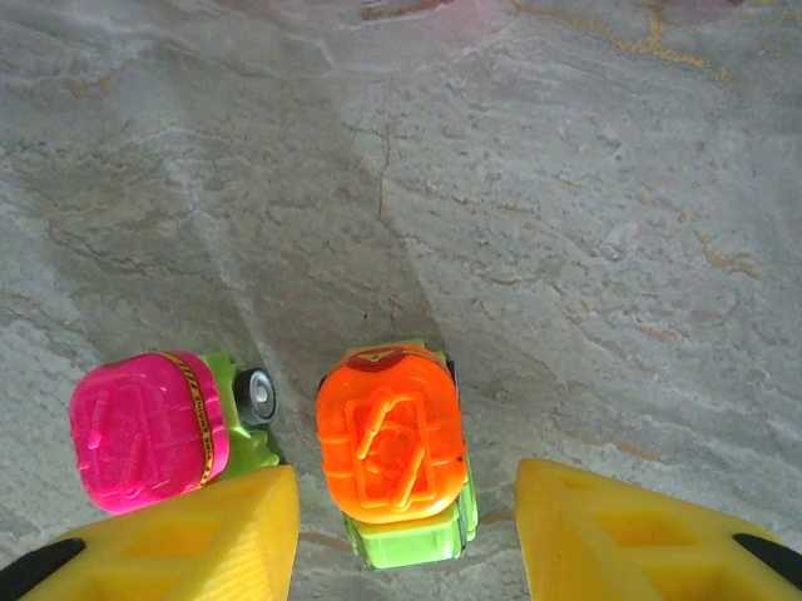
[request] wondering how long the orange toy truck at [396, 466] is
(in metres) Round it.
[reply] Approx. 0.04 metres.
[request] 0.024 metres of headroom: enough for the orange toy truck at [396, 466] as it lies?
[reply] Nope.
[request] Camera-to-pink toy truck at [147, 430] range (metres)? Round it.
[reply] Approx. 0.09 metres.
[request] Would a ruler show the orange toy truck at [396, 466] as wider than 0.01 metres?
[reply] Yep.
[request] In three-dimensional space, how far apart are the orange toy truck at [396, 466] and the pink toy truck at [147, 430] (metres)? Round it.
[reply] Approx. 0.05 metres.
